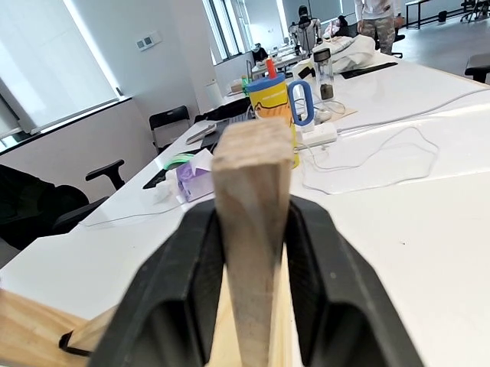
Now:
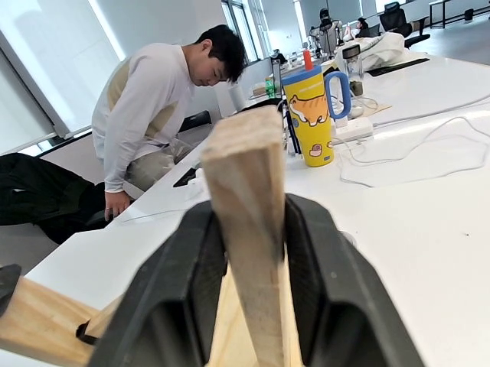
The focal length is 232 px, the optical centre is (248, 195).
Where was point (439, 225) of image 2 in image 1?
[383, 233]
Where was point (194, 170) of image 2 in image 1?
[165, 171]
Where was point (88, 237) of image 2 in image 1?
[52, 242]
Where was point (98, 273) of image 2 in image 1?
[61, 281]
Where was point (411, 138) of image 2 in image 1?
[370, 145]
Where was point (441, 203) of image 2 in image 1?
[387, 212]
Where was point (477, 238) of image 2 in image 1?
[413, 247]
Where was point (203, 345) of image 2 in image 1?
on the gripper
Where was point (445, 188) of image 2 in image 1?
[393, 197]
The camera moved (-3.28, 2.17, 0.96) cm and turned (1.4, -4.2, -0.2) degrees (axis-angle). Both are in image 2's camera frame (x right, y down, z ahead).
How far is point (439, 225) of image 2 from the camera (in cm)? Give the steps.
Same point in image 1: (383, 233)
Lens distortion: small
Corrected for the turn = (383, 233) rotated by (-1.4, 4.2, 0.2) degrees = (407, 241)
Disparity in x = 407 - 439 = -32 px
Pixels from centre = 407 - 248 = 159 px
Depth = (focal length · move right - pixels from centre · move ahead) / disparity = (232 · (-3.28) - 159 · 0.96) / (-32) = (-760.96 - 152.64) / (-32) = -913.6 / (-32) = 28.6 cm
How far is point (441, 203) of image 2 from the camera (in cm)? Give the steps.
Same point in image 1: (387, 212)
Lens distortion: small
Corrected for the turn = (387, 212) rotated by (-1.4, 4.2, 0.2) degrees = (411, 219)
Disparity in x = 411 - 441 = -30 px
Pixels from centre = 411 - 248 = 163 px
Depth = (focal length · move right - pixels from centre · move ahead) / disparity = (232 · (-3.28) - 163 · 0.96) / (-30) = (-760.96 - 156.48) / (-30) = -917.44 / (-30) = 30.6 cm
